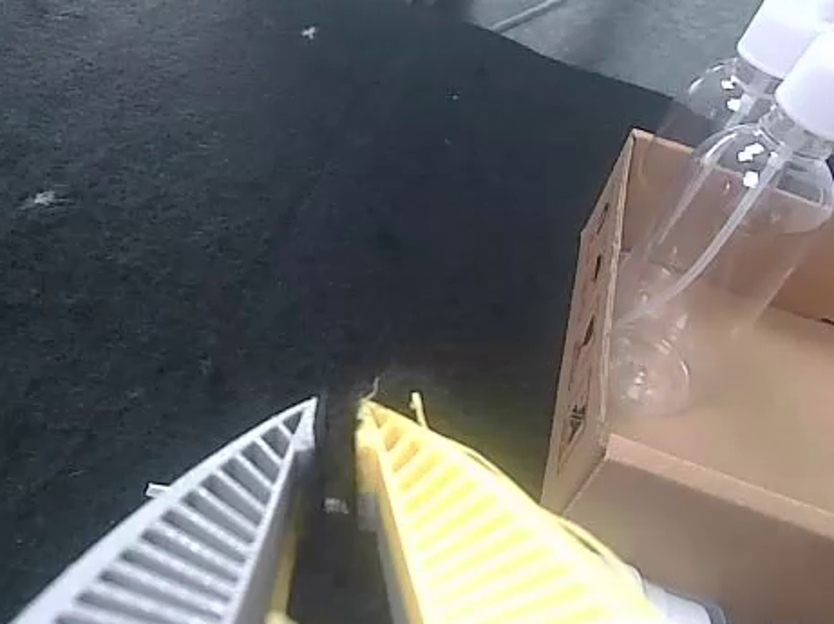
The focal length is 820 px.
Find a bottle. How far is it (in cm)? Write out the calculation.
Pixel: (733, 228)
Edge pixels: (706, 140), (826, 221)
Apparent size = sqrt((826 - 706)**2 + (221 - 140)**2) = 145 px
True size ~ 4.5 cm
Depth = focal length * true size / apparent size = 820 * 4.5 / 145 = 25.4 cm
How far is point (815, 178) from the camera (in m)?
0.252
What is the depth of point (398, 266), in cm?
30.5
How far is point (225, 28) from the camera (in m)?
0.392
